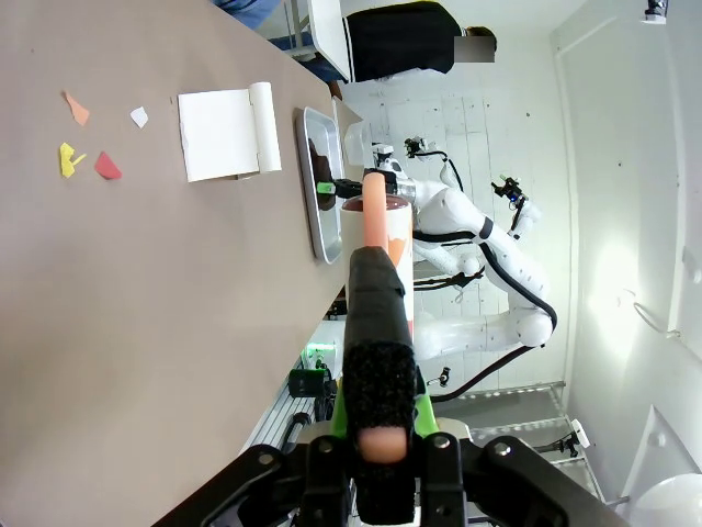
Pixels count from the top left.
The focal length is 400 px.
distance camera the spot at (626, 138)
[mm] 2284 mm
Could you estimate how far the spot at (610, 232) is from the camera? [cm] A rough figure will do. 276 cm
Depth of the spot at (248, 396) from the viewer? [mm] 506 mm
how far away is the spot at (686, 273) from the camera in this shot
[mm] 1725 mm
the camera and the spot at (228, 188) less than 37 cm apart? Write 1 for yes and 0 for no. 0
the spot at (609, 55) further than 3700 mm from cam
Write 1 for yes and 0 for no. 0
